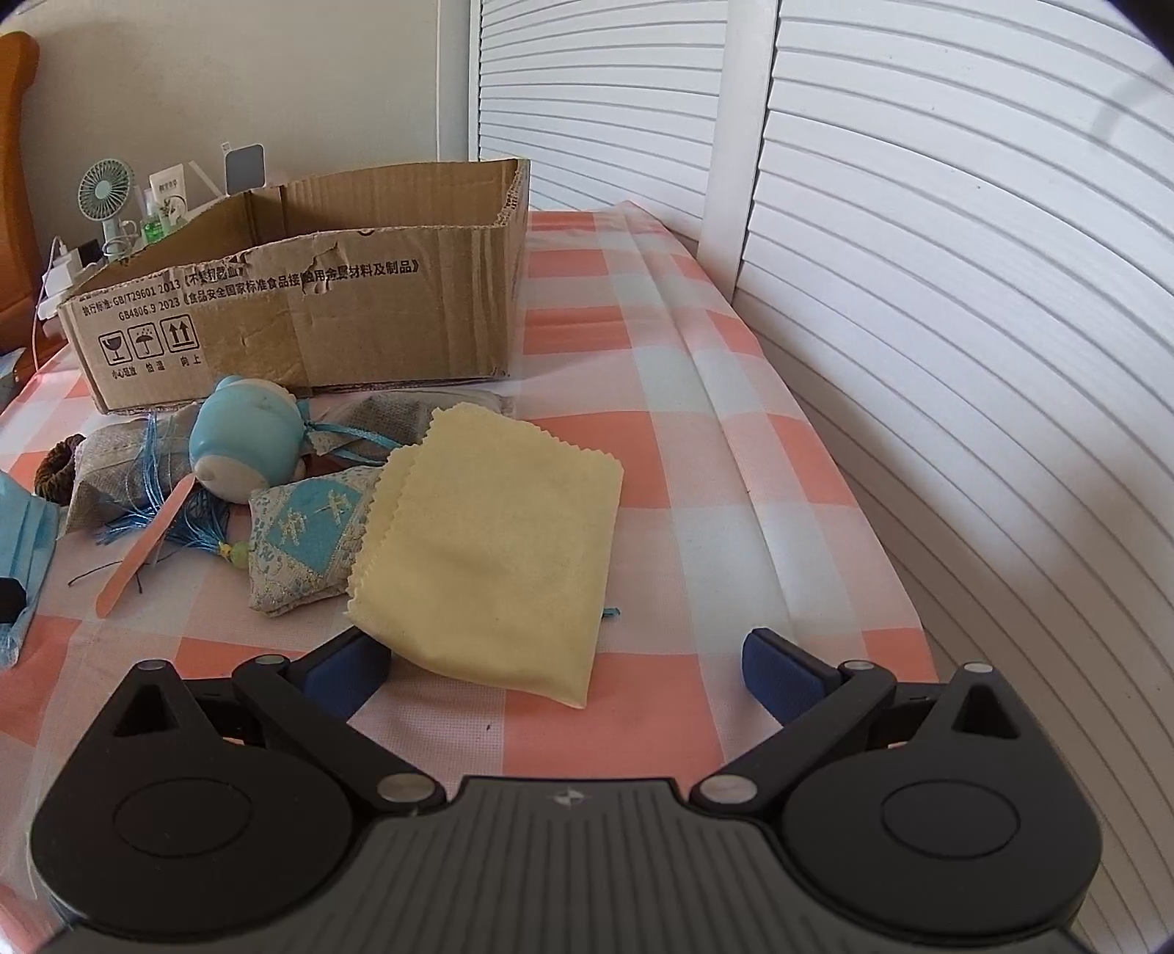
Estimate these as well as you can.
Input: Now find how far the yellow cloth at column 478, row 574 is from the cardboard box at column 368, row 276. (Unit: millimeters) A rough figure will do.
Output: Somewhere around 138 mm.
Input: how wide would u say the yellow cloth at column 478, row 574 is
(Unit: millimeters) A rough figure will do.
Output: About 70 mm.
